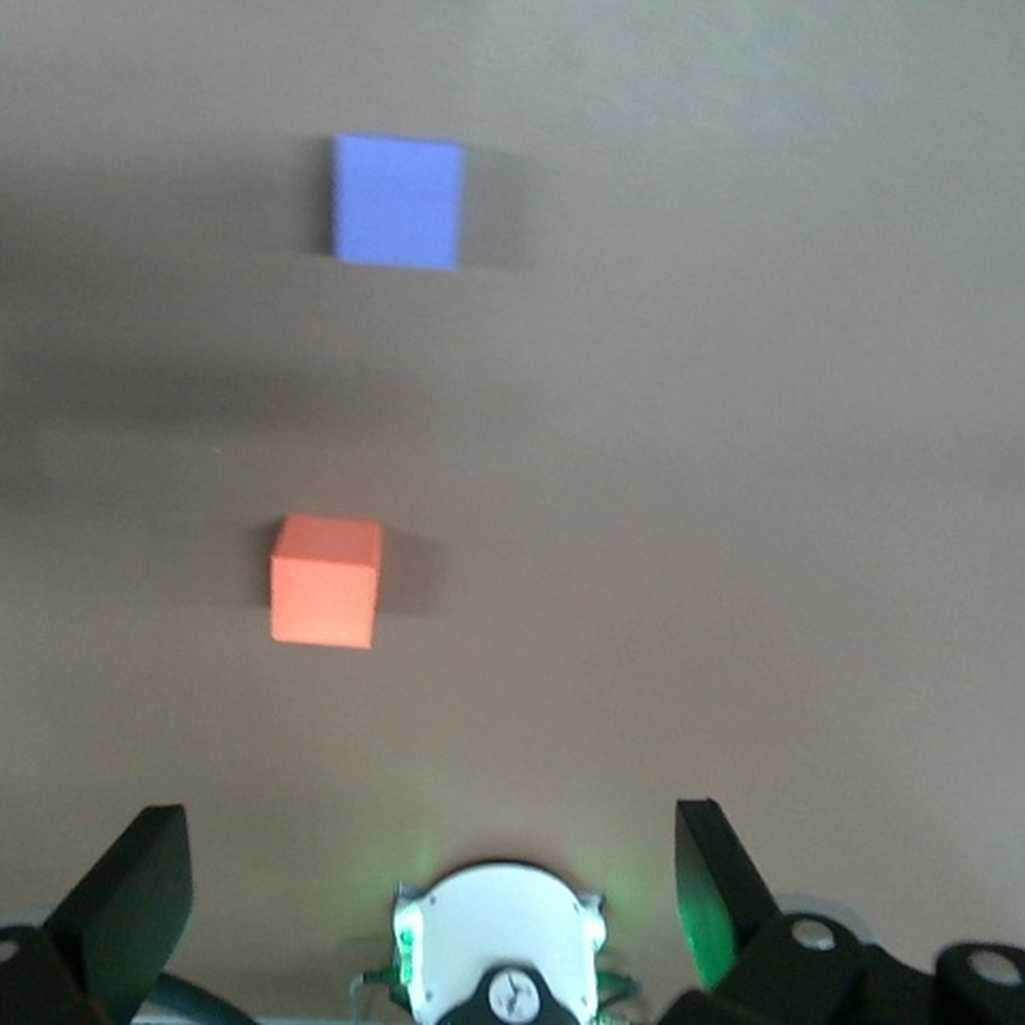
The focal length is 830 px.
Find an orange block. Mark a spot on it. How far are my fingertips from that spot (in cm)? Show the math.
Where the fingertips would meet: at (433, 816), depth ≈ 16.4 cm
Orange block: at (323, 598), depth ≈ 51.3 cm
Forward = object depth − fingertip depth = 51.3 − 16.4 = 34.9 cm
Right of the fingertips ≈ -9.1 cm
Down from the fingertips ≈ -0.8 cm
Total distance = √(forward² + right² + down²) = √(34.9² + (-9.1)² + (-0.8)²) = 36.1 cm
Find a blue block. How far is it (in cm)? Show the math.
Pixel: (400, 186)
Edge pixels: (392, 266), (401, 139)
Span in pixels = √((401 − 392)² + (266 − 139)²) = 127 px
Actual span ≈ 6.0 cm
Distance = focal length × actual span / span in pixels = 830 × 6.0 / 127 = 39.2 cm
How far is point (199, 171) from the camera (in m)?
0.45
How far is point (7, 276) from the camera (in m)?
0.48
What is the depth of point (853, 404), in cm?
52.2
